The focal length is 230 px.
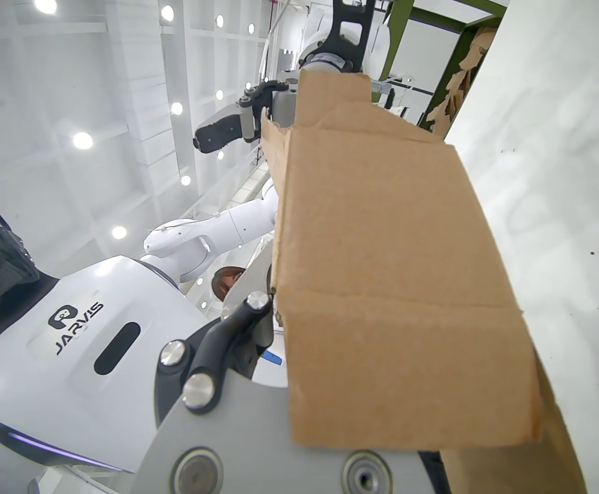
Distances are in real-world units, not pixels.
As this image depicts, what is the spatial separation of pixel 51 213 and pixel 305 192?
177.02 inches

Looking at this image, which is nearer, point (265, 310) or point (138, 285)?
point (265, 310)

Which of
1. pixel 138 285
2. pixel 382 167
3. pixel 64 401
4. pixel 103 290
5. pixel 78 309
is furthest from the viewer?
pixel 138 285

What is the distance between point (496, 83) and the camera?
0.316 metres

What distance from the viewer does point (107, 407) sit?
9.68 inches

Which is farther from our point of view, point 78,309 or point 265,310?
point 78,309

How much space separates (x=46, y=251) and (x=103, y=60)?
295.9 centimetres

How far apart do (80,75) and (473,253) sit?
4.679 m

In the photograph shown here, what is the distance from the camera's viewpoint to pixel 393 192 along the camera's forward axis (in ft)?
0.258

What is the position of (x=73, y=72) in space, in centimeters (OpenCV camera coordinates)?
(-298.0, -225.2, 275.5)

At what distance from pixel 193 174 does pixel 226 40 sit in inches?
117.20

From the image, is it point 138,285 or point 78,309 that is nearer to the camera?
point 78,309

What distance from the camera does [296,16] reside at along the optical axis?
208.19 inches

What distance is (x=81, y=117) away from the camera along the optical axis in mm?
3022

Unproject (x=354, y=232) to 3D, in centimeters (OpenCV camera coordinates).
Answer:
(2.0, -0.1, 7.0)

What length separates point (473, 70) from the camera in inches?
24.21

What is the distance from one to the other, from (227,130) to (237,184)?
6.475 meters

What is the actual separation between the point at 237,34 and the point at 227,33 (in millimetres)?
367

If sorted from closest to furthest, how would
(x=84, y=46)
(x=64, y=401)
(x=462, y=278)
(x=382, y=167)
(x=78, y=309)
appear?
(x=462, y=278) < (x=382, y=167) < (x=64, y=401) < (x=78, y=309) < (x=84, y=46)

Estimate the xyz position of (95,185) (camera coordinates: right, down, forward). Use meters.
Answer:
(-3.144, -0.810, 3.441)

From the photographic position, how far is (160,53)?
3.631m

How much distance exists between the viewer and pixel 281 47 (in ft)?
18.874

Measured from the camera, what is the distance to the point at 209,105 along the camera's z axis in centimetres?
473.7
